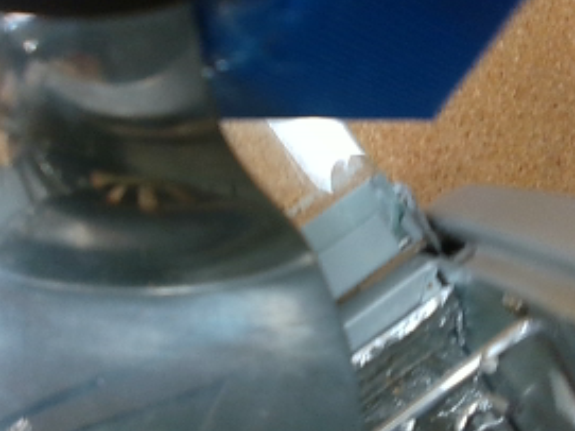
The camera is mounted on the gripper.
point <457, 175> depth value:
27.2 centimeters
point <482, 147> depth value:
27.3 centimeters
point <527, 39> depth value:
27.4 centimeters
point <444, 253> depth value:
18.2 centimeters
